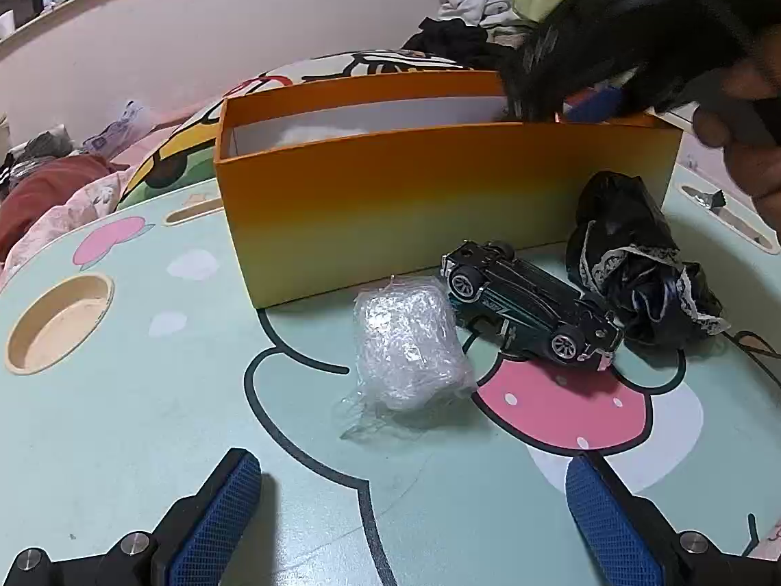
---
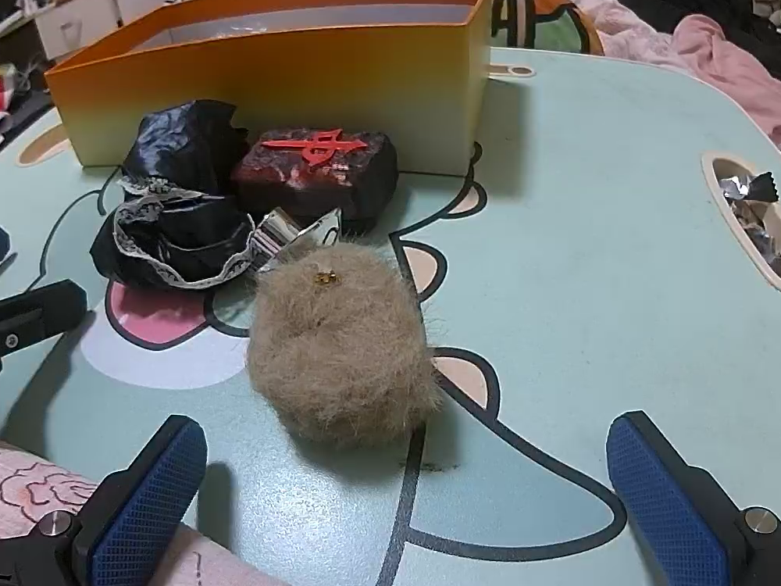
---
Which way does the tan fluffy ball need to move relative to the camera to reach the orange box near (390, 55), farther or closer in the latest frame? farther
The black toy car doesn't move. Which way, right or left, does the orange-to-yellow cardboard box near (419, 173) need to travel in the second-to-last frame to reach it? right
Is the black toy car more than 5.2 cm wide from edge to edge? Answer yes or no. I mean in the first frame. no
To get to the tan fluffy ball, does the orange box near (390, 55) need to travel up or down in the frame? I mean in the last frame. down
